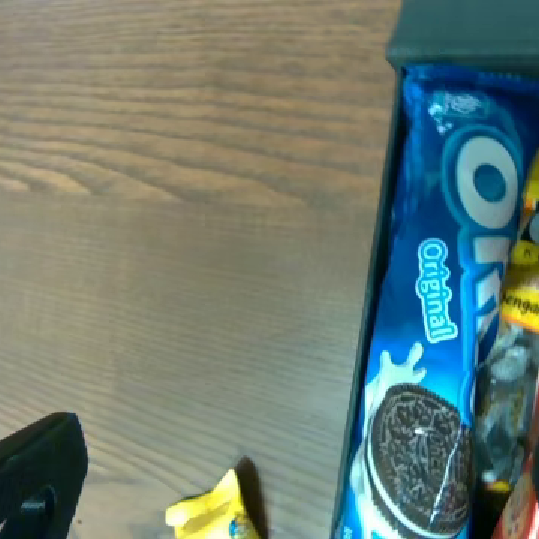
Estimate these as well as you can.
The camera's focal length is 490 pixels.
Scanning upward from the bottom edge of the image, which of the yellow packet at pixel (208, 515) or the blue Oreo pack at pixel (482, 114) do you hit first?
The yellow packet.
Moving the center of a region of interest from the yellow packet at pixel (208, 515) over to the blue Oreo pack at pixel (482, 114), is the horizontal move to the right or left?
Right.
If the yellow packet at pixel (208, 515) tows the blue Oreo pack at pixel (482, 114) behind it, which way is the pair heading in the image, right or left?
Left.
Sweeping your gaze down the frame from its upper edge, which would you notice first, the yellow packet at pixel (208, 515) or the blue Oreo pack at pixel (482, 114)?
The blue Oreo pack.
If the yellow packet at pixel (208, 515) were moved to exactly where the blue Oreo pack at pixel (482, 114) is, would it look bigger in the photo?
Yes.
